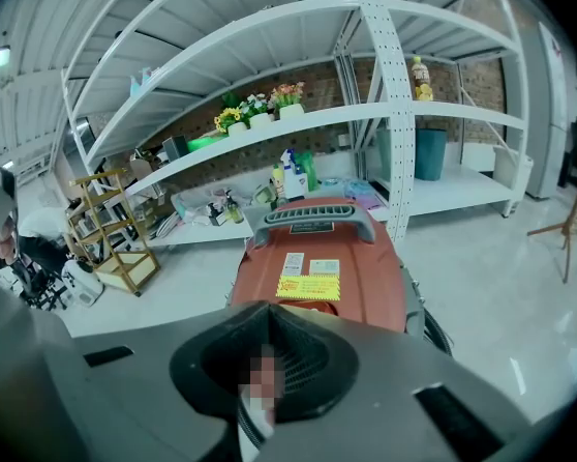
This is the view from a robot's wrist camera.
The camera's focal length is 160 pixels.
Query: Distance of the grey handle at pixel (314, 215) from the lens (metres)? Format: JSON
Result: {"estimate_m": 0.171}
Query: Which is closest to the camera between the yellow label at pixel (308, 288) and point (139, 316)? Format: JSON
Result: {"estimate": "yellow label at pixel (308, 288)"}
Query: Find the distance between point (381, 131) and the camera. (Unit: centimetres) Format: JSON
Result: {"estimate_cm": 70.9}
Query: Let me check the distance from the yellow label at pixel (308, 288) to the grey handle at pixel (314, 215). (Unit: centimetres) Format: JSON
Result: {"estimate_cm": 7.6}
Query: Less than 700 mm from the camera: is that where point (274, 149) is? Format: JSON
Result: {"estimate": false}
